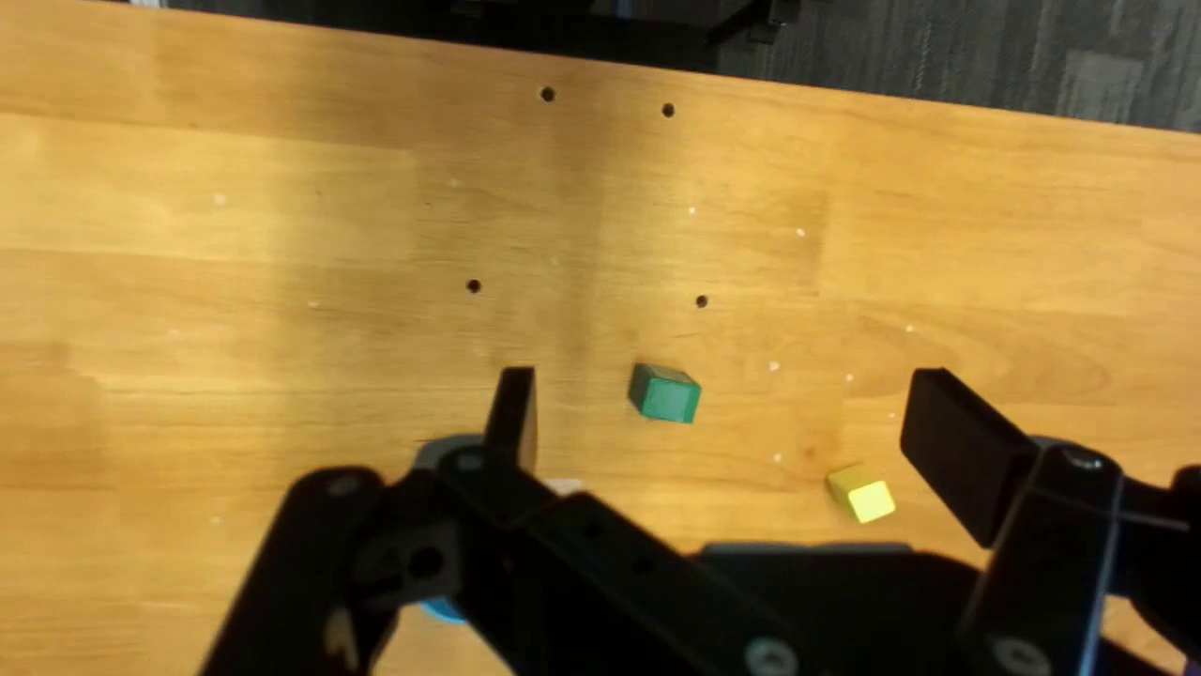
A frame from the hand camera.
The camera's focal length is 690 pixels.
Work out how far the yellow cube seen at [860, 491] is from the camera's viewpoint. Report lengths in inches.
~20.5 in
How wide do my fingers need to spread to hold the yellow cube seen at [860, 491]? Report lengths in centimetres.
~3.8 cm
